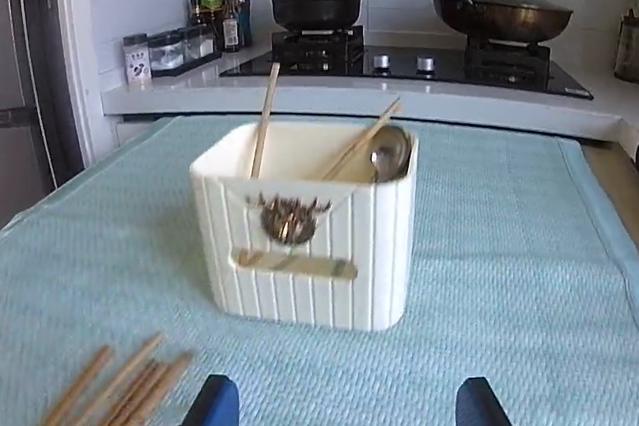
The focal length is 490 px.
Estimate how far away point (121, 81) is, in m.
0.969
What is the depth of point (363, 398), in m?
0.321
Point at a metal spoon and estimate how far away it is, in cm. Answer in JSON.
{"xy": [391, 152], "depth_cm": 40.9}
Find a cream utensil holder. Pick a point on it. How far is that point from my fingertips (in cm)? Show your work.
Where the fingertips would meet: at (349, 389), depth ≈ 12.9 cm
Cream utensil holder: at (309, 228), depth ≈ 33.1 cm
Ahead = object depth - fingertip depth = 33.1 - 12.9 = 20.2 cm
Right of the fingertips ≈ -2.5 cm
Down from the fingertips ≈ -5.5 cm
Distance = √(ahead² + right² + down²) = √(20.2² + (-2.5)² + (-5.5)²) = 21.1 cm
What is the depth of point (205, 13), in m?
1.178
